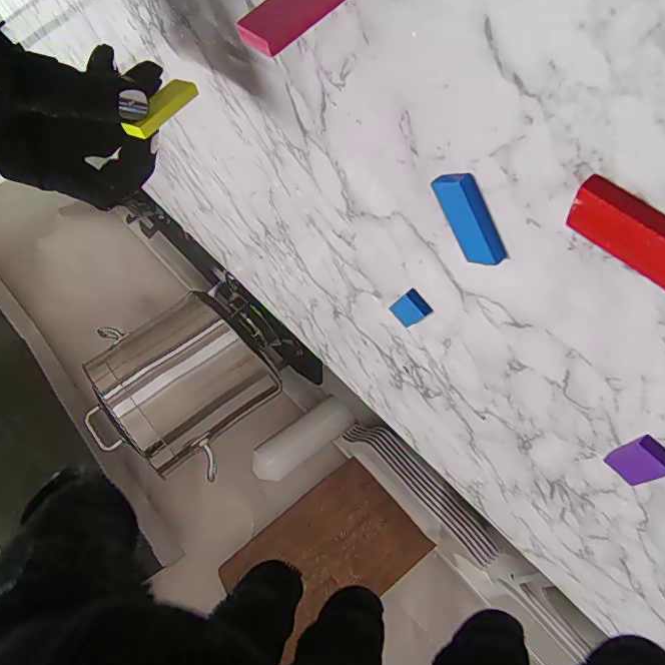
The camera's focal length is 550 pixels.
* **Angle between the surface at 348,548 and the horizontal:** 87 deg
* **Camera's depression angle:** 13 deg
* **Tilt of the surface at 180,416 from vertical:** 7 deg
